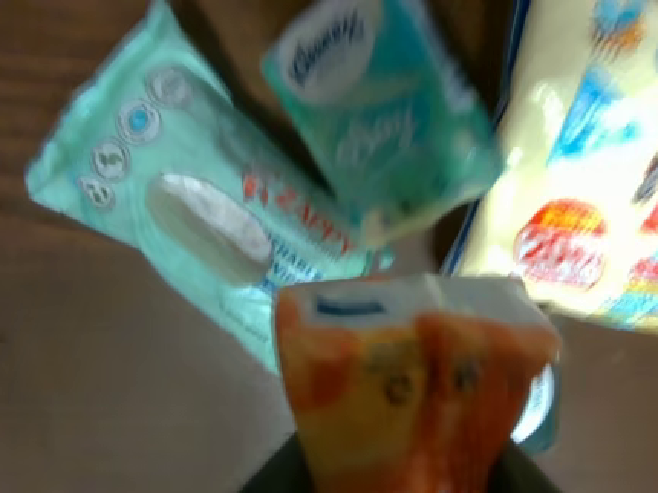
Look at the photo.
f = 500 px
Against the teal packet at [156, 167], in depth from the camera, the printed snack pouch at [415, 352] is closer.
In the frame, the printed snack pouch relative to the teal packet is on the right.
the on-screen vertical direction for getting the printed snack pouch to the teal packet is up
